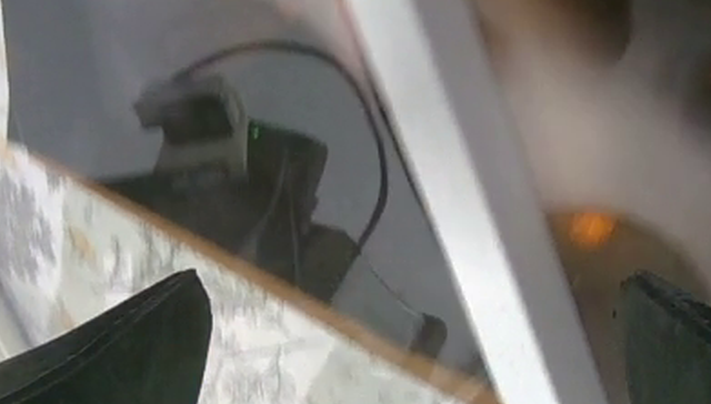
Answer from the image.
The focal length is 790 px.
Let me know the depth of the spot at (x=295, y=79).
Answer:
About 25.0 cm.
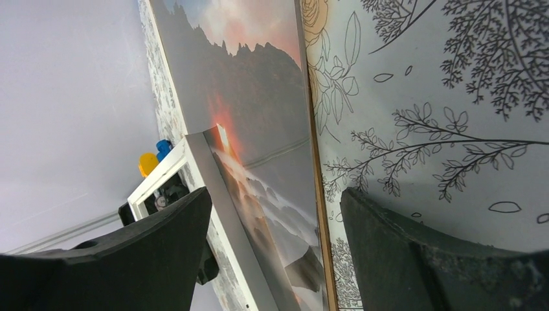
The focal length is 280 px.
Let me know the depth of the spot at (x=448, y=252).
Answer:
About 6.2 cm.
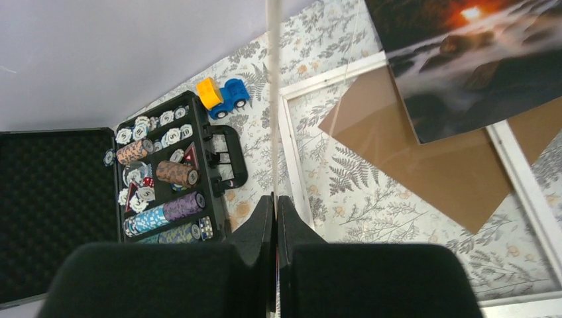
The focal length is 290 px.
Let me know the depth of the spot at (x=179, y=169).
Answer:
About 51.5 cm.
